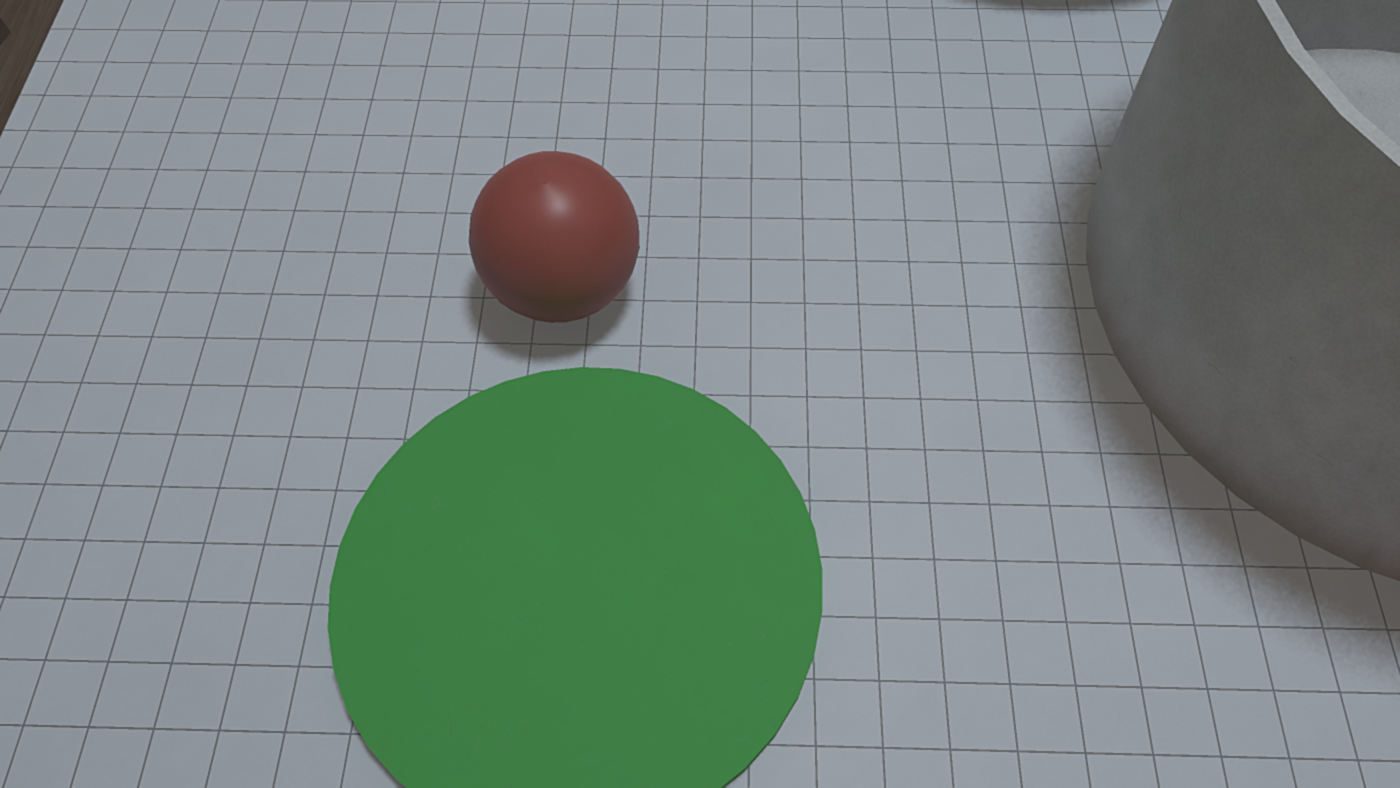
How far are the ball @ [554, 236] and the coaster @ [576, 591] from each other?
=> About 76 mm
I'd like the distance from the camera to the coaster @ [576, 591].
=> About 227 mm
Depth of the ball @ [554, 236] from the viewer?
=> About 234 mm
